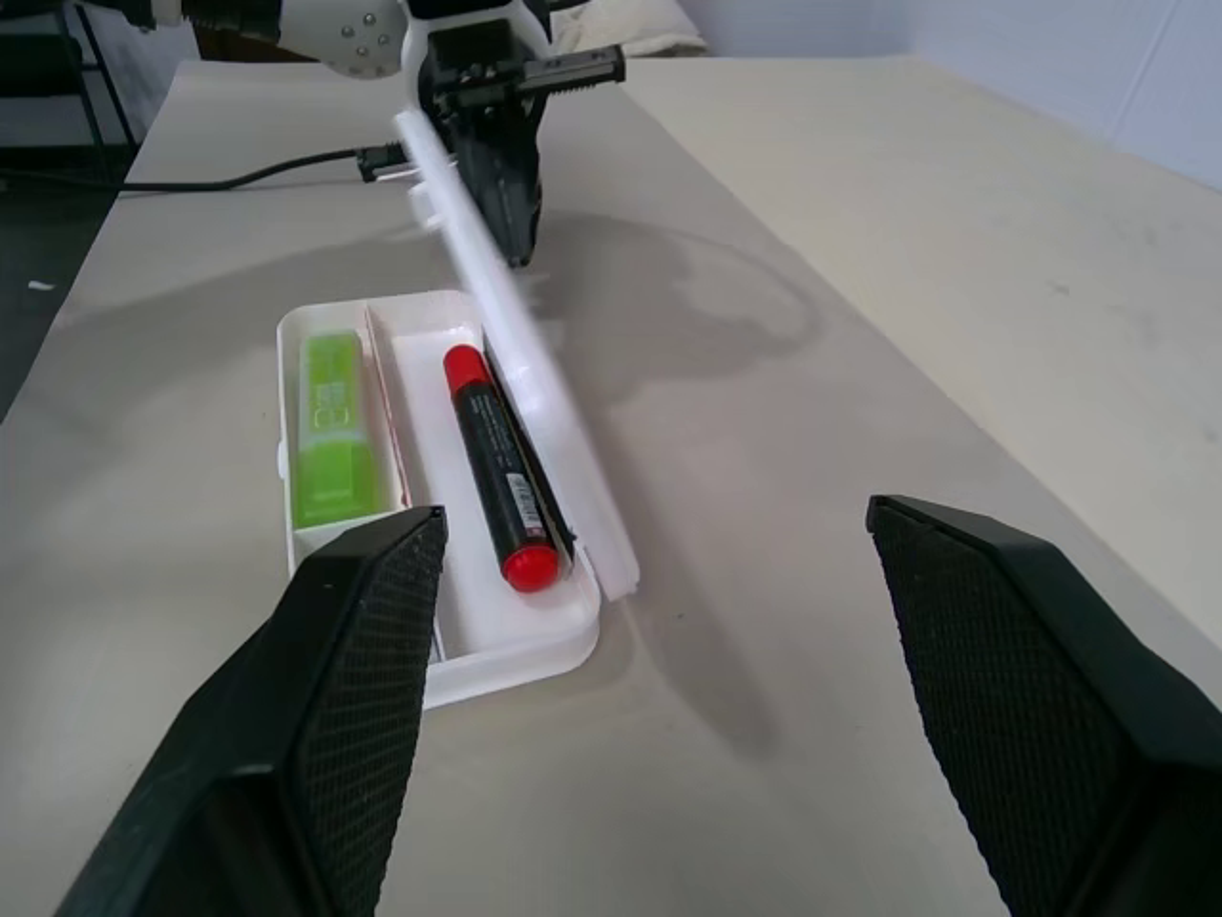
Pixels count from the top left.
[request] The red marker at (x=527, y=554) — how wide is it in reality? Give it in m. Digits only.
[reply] 0.018
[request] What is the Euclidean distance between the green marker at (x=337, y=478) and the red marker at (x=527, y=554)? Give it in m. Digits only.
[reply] 0.070
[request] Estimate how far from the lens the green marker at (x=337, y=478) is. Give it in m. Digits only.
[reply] 0.241
